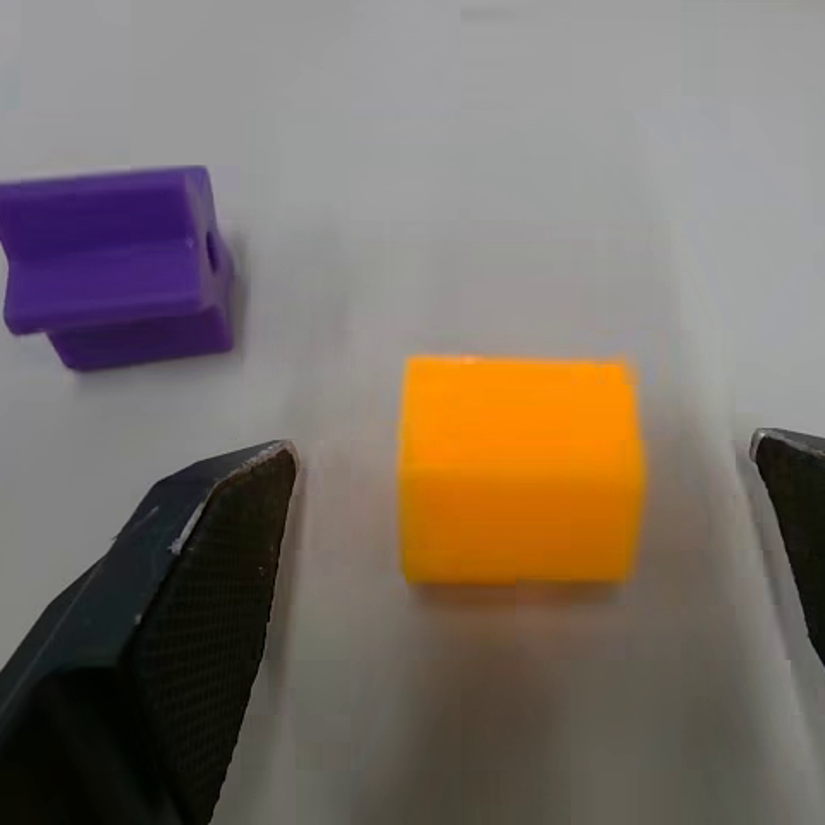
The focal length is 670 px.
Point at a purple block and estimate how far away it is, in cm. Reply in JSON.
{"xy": [122, 270], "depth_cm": 10.2}
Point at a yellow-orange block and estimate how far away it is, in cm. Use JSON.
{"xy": [523, 473], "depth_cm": 8.1}
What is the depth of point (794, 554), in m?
0.086
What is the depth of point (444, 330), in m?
0.123
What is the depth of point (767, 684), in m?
0.090
